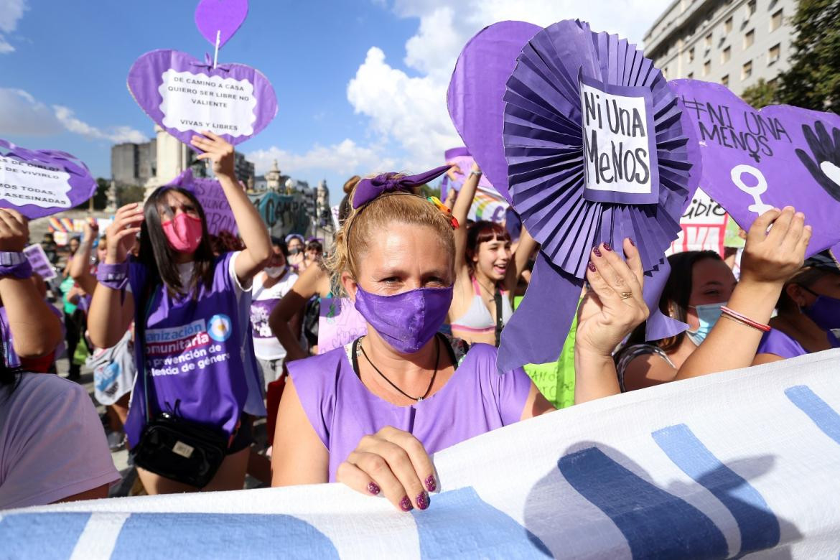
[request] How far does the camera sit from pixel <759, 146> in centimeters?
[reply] Approximately 104.2 cm.
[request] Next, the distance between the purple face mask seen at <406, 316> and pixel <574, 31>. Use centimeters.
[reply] Approximately 48.4 cm.
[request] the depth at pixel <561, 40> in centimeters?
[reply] Approximately 80.7 cm.
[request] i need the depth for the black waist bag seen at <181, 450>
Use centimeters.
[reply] Approximately 157.4 cm.
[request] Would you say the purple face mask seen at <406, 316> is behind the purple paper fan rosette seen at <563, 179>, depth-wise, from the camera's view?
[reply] Yes.
